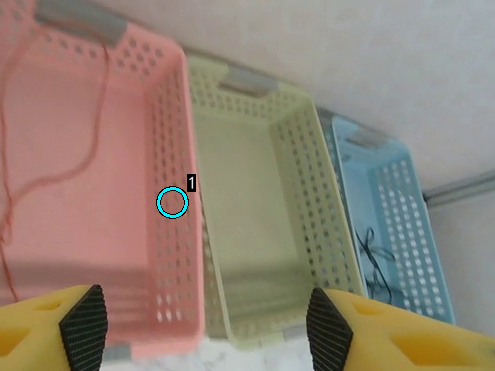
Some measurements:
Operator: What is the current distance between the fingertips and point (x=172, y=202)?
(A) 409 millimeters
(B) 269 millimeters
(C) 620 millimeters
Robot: (B) 269 millimeters
